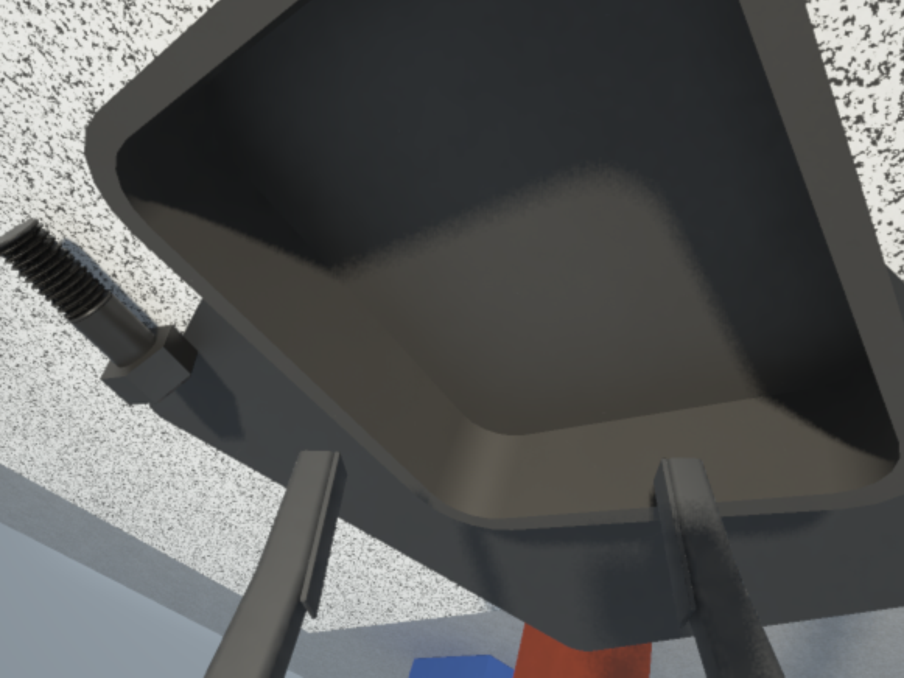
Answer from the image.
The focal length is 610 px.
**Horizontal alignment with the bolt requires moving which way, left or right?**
left

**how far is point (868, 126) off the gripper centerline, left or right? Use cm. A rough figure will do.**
right 7 centimetres

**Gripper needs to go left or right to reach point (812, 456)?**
right

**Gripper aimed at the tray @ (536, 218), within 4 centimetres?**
yes

